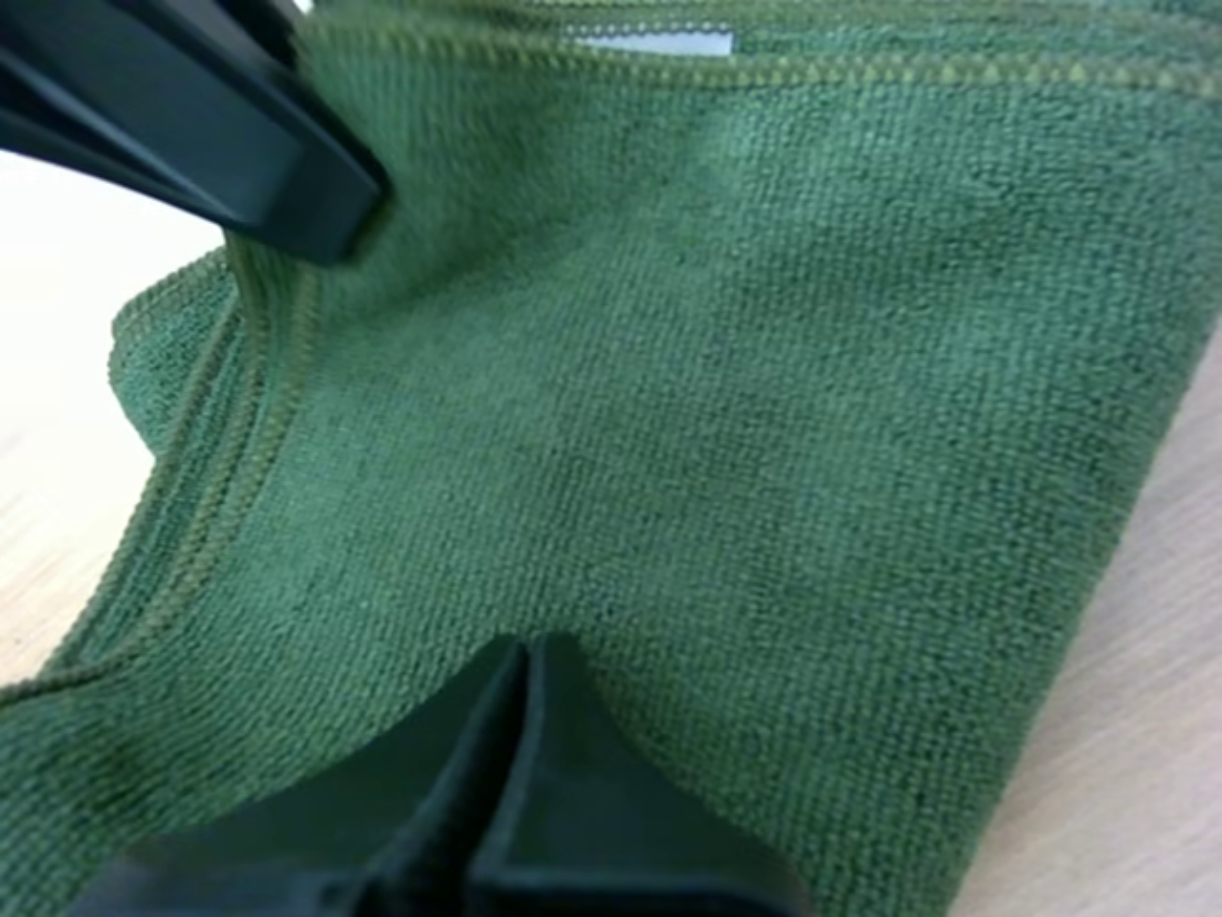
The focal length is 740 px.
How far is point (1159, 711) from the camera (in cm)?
11.7
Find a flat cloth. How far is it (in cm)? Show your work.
Position in the image: (764, 383)
Edge pixels: (157, 458), (1152, 458)
Apparent span = 1152 - 157 = 995 px
Physical span ≈ 17.0 cm
Depth = focal length · physical span / apparent span = 740 · 17.0 / 995 = 12.6 cm
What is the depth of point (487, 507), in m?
0.122
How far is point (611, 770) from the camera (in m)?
0.071
